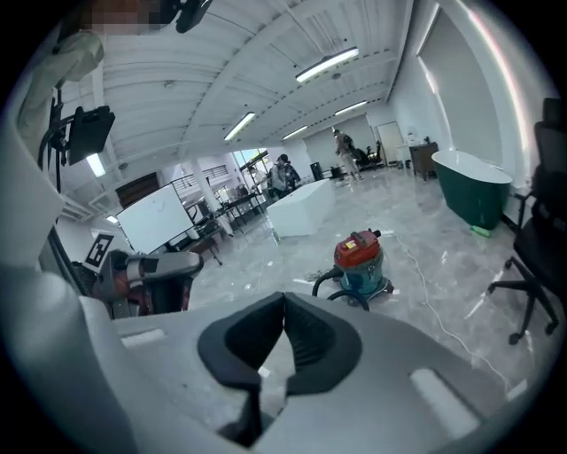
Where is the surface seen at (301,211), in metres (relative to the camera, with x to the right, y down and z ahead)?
(0.248, -0.231, 1.941)

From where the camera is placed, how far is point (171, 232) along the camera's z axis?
6.434ft

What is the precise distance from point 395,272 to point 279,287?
1.069m

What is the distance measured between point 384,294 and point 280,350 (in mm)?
829

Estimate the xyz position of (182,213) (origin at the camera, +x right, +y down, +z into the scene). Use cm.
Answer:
(-187.1, -25.5, 207.7)

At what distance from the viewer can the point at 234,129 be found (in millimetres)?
2819

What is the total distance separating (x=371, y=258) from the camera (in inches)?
27.01

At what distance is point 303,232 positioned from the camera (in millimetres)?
2100

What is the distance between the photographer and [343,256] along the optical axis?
2.478 ft

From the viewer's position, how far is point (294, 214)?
2.018m

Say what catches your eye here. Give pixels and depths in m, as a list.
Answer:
- red-topped canister [359, 262]: 0.703 m

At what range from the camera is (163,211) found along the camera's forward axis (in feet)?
6.103

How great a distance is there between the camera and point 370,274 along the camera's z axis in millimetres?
675
